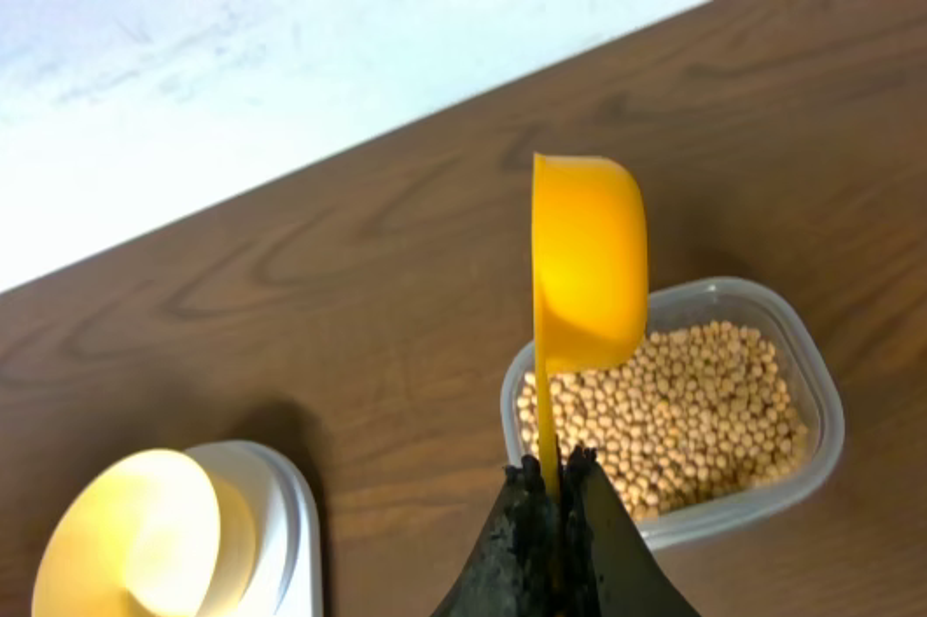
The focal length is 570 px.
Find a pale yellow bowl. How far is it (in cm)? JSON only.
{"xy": [147, 561], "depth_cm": 34.6}
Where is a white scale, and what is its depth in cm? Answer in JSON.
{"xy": [284, 596], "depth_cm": 33.4}
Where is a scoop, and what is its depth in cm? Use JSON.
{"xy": [586, 201], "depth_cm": 14.3}
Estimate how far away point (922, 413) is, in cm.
31.6
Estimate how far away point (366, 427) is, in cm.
39.9
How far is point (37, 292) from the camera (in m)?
0.561
